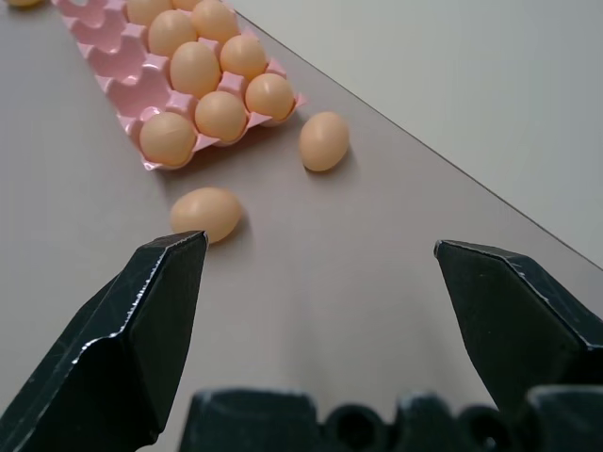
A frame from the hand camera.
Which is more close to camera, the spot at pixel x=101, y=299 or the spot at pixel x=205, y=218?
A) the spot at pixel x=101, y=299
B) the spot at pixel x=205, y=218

A

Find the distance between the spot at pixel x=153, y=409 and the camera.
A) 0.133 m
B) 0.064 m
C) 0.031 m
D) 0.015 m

B

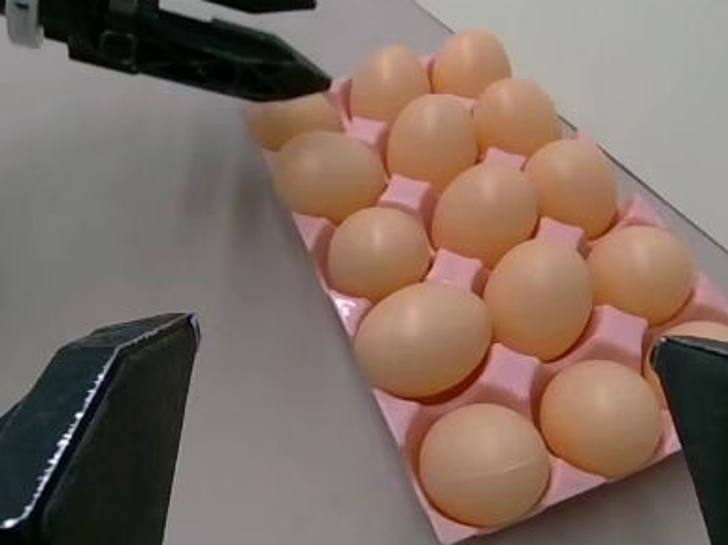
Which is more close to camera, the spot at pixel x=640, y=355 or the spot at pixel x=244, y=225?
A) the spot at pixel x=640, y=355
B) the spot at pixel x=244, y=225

A

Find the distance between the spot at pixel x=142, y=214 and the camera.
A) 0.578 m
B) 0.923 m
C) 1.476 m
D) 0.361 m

D

